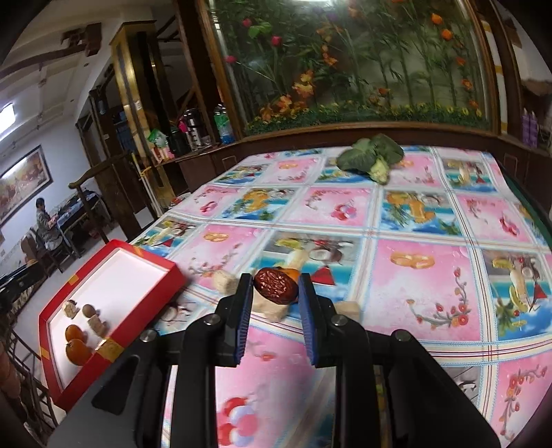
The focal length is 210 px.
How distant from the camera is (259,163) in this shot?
0.626m

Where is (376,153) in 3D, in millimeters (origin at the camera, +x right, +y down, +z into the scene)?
(196, -142, 356)

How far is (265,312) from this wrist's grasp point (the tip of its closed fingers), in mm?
65

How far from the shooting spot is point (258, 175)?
1.813ft

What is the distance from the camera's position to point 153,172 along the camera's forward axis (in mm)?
1985

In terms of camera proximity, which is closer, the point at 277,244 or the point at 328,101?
the point at 277,244

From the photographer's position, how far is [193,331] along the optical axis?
0.069 m

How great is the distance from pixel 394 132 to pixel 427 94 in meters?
0.370

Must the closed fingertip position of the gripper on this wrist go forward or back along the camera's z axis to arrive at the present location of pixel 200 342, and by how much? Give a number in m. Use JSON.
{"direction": "back", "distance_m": 0.065}

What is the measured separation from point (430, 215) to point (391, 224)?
71mm

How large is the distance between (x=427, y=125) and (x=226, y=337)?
1.308 m

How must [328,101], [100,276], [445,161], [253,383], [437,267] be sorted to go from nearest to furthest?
[253,383], [437,267], [100,276], [445,161], [328,101]

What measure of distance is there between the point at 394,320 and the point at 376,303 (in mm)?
26

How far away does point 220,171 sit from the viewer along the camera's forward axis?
1.560 metres

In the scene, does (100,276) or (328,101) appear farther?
(328,101)

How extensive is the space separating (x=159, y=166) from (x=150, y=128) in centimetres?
43.2

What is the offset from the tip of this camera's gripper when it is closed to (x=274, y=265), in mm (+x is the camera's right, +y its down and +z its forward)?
(0, 9, 124)

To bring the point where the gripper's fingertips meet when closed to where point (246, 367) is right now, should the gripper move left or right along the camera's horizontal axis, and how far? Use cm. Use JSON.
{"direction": "left", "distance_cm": 2.4}

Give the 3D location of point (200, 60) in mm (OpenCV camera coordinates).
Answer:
(-593, -1349, 1245)

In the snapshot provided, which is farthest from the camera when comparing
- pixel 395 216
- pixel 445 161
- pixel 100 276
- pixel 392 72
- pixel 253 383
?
pixel 392 72

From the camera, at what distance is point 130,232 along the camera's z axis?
1090 mm

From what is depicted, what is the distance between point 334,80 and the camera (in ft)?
3.320

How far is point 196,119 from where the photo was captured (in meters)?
1.674

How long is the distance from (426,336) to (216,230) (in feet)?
1.115

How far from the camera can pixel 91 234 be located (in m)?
2.836

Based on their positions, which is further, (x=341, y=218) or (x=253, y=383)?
(x=341, y=218)

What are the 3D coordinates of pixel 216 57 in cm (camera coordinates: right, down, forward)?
(-41.0, -122.6, 112.6)
